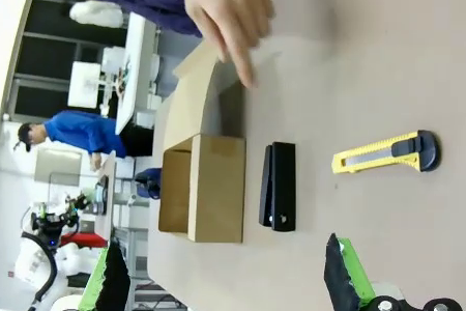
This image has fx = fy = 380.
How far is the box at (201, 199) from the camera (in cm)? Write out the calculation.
Physical size: about 17.6 cm
Edge pixels: (199, 242), (205, 135)
Size in pixels = sqrt((205 - 199)^2 + (242 - 135)^2) = 107 px
Distance from the camera = focal length * physical size / size in pixels = 380 * 17.6 / 107 = 62.5 cm
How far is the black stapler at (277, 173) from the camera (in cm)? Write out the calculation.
Physical size: about 11.8 cm
Edge pixels: (277, 142), (277, 230)
Size in pixels = 230 - 142 = 88 px
Distance from the camera = focal length * physical size / size in pixels = 380 * 11.8 / 88 = 51.0 cm
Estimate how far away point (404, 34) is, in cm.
34.4
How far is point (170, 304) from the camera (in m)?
2.52
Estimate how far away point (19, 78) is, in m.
5.74
